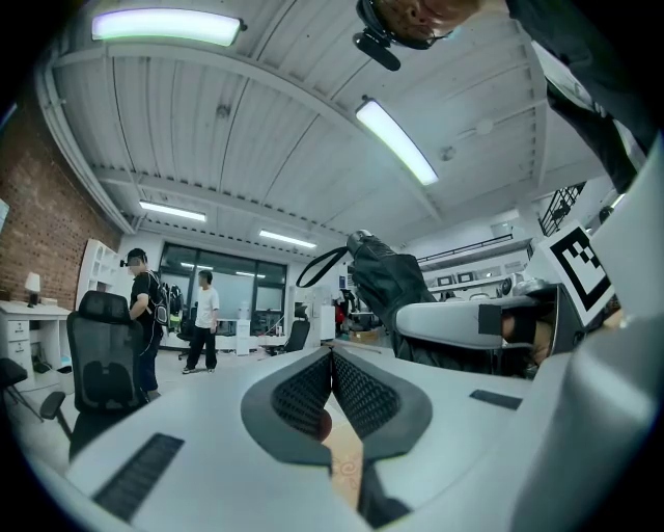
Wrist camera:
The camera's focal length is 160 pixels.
The umbrella @ <386, 281> closer than the spot at <239, 361>?
Yep.
How far off is the spot at <196, 293> from whoever took this picture? [metres] Digits only.
3.21
I'm trying to tell which is farther from the camera, the spot at <350, 311> or the spot at <423, 181>.
spot at <350, 311>
Depth-wise, the spot at <329, 283> or the spot at <196, 263>: which comes first?
spot at <196, 263>
How far does the spot at <431, 194> lie from the point of view of this shot? [metres] Digits only.
2.23
If you stretched a string from the spot at <329, 283> straight to the umbrella @ <386, 281>, how long would it be? [metres] Digits only.
5.37
